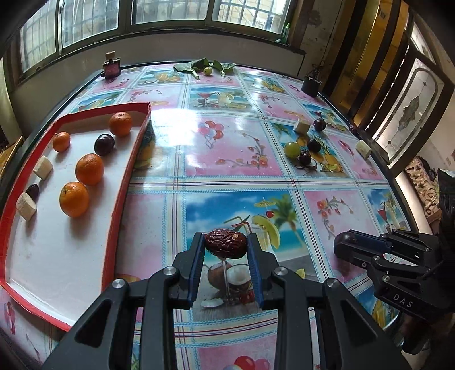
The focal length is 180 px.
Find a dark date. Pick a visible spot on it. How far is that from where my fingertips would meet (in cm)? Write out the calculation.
Where the fingertips would meet: at (225, 238), depth: about 13.1 cm
Dark date: at (225, 243), depth: about 11.5 cm
Ahead = object depth - fingertip depth = 11.5 - 13.1 = -1.6 cm
Right of the fingertips: about 0.0 cm
Down from the fingertips: about 0.0 cm
Total distance = sqrt(ahead^2 + right^2 + down^2) = sqrt((-1.6)^2 + 0.0^2 + 0.0^2) = 1.6 cm
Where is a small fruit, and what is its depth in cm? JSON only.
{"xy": [90, 166], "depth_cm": 14.6}
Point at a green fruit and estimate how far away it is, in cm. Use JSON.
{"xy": [291, 148], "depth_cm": 23.6}
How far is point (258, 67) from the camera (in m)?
0.55
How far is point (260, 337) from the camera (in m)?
0.11
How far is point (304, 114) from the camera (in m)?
0.36
